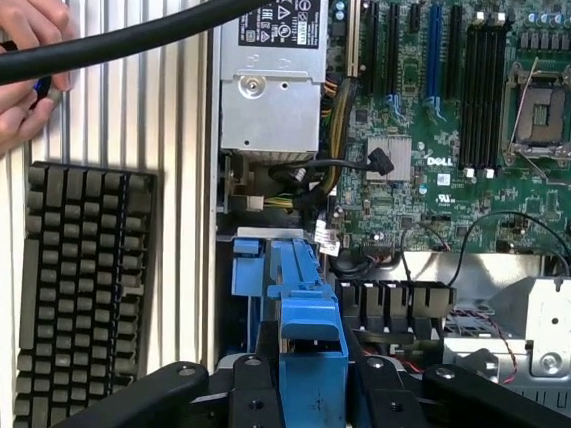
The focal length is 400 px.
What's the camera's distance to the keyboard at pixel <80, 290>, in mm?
Roughly 392 millimeters from the viewpoint.
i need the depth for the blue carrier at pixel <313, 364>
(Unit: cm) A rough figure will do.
The blue carrier at pixel <313, 364> sits about 11 centimeters away.
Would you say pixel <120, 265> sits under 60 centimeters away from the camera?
yes
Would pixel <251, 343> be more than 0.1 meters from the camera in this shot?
yes
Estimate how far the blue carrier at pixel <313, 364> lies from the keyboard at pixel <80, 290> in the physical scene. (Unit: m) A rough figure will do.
0.36 meters
